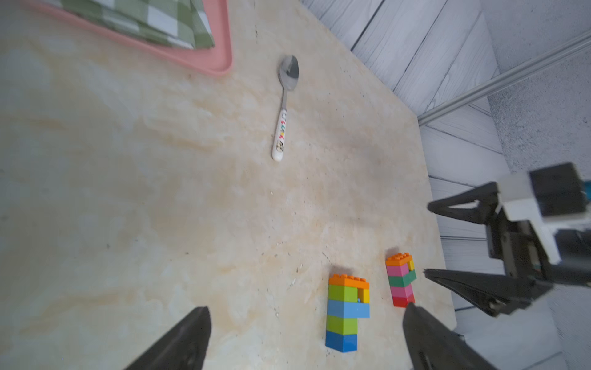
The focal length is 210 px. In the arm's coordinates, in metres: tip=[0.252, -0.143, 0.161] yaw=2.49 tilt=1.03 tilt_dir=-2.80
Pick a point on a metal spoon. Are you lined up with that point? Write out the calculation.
Metal spoon: pixel (282, 108)
Spot straight below the gripper: (197, 292)
Error right in the picture ≈ 0.082 m
Error up in the picture ≈ 0.241 m
Picture right, in the arm's axes = (cos(yaw), sin(yaw)) = (cos(2.49), sin(2.49)) = (-0.795, 0.606)
Picture up, in the arm's axes = (-sin(yaw), cos(yaw)) = (-0.606, -0.795)
Move = error right × picture right + error up × picture up = 0.082 × (-0.795, 0.606) + 0.241 × (-0.606, -0.795) = (-0.211, -0.142) m
Goal = tip + move = (0.252, -0.143) + (-0.211, -0.142) = (0.041, -0.285) m
Length of the move = √((-0.211)² + (-0.142)²) = 0.254 m
Lined up (within 0.02 m)? 0.254 ≥ 0.02, so no
